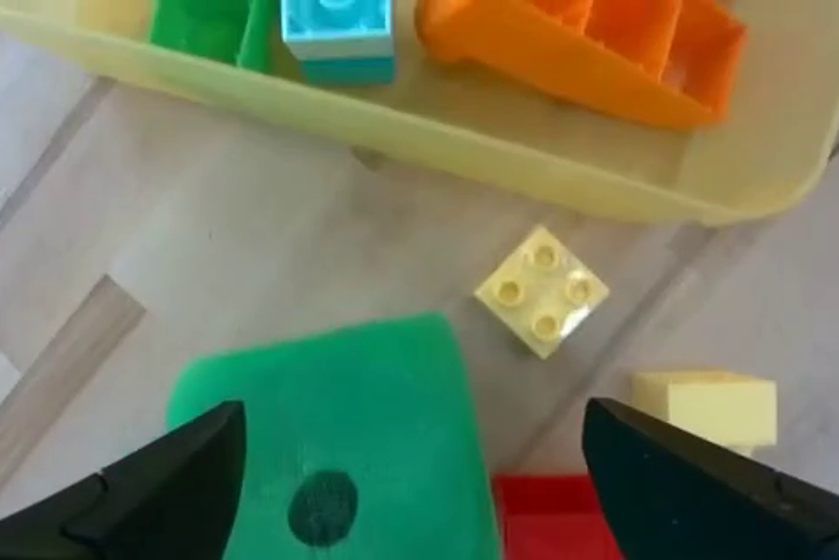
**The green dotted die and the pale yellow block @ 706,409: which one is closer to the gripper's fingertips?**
green dotted die

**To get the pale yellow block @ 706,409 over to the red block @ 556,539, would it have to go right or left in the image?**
left

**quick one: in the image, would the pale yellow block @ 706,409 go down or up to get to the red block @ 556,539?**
down

